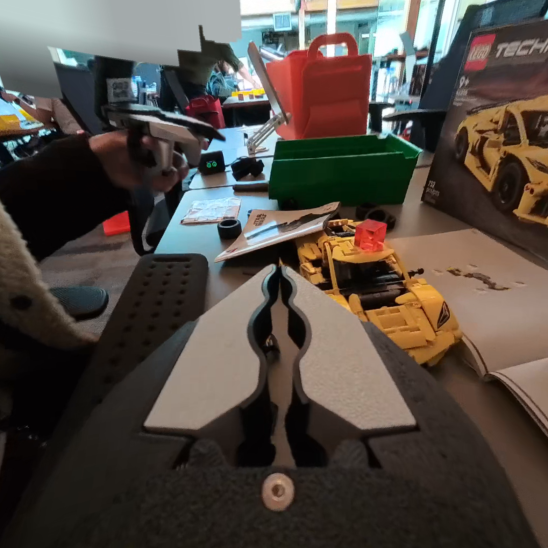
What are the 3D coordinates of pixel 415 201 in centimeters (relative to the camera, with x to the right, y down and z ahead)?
(30.3, -15.0, 60.6)

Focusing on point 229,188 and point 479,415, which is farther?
point 229,188

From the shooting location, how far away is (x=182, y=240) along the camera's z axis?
537mm

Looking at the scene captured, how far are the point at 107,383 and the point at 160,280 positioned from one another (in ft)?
0.527

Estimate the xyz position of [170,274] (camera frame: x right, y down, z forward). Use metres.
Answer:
(-0.141, 0.004, 0.393)

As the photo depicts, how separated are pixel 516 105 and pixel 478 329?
34.3 centimetres

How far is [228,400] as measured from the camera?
0.222ft

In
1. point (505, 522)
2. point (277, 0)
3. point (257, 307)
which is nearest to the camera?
point (505, 522)

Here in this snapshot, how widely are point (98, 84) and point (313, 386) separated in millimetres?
495

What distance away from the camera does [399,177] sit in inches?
22.18

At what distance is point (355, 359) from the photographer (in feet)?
0.258

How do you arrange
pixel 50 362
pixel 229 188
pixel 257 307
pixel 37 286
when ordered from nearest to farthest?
pixel 257 307 < pixel 37 286 < pixel 50 362 < pixel 229 188

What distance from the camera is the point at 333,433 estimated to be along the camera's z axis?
0.064 m

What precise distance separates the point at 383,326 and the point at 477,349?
0.289 ft

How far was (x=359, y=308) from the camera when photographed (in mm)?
269

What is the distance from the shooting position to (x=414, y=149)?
563mm

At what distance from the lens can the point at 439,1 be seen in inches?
87.21

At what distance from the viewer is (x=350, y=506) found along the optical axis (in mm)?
44

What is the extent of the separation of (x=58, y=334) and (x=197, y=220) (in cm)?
37.0

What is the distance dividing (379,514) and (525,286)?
1.333ft

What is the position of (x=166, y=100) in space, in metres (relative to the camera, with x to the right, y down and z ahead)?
(-1.015, -1.624, 2.879)

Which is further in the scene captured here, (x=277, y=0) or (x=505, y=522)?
(x=277, y=0)

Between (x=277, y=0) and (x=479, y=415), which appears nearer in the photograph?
(x=479, y=415)
